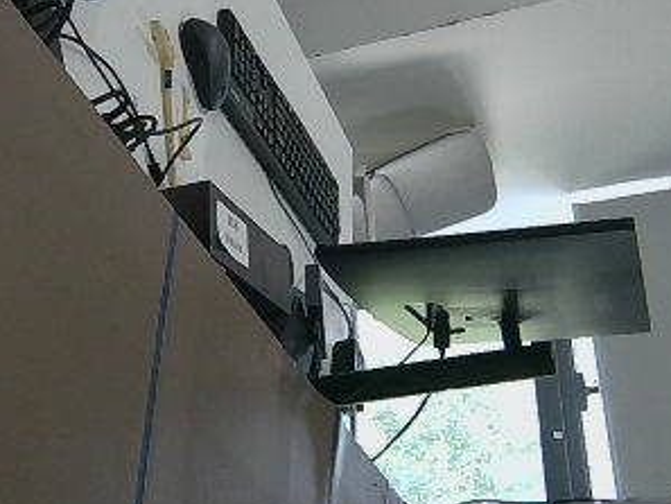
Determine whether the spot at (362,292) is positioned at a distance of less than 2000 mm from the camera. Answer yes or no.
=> Yes.
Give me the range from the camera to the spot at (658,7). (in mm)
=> 2368 mm.
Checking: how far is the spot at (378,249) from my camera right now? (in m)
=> 1.091 m.
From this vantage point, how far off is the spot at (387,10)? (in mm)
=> 2467 mm.
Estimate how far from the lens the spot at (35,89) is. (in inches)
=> 26.7 in.
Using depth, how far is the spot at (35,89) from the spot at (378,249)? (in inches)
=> 19.3 in.
